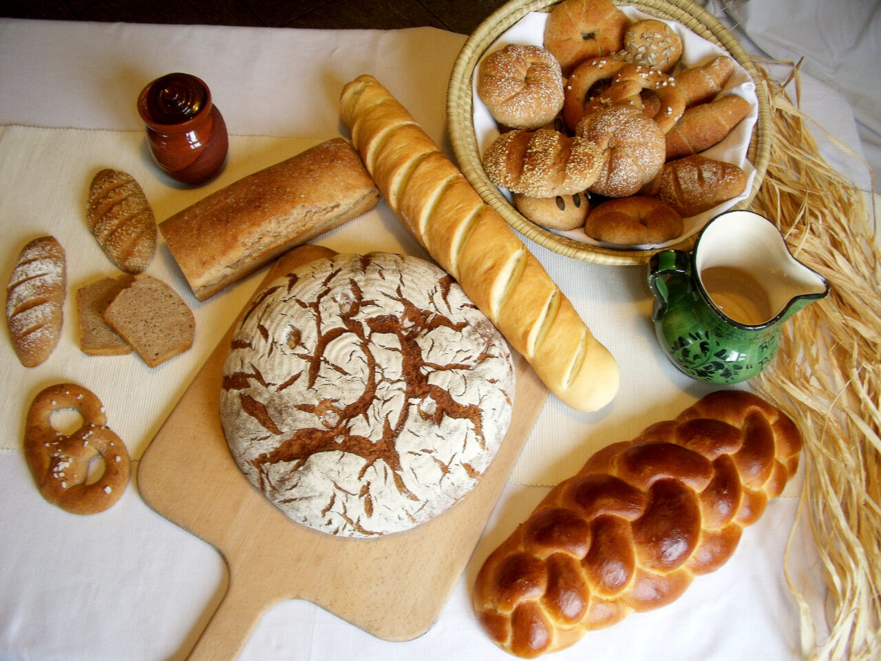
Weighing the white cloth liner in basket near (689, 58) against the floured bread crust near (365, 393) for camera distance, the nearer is the floured bread crust.
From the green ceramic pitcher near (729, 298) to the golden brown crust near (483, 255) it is 0.262 m.
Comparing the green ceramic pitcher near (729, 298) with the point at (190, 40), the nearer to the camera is the green ceramic pitcher near (729, 298).
